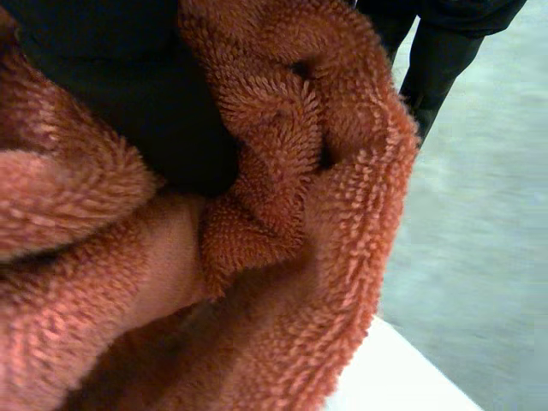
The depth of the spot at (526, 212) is 58 cm.
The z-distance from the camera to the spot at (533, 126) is 55 cm.
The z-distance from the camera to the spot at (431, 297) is 56 cm.
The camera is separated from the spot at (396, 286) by 54 cm.
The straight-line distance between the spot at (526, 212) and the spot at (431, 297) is 22 cm.
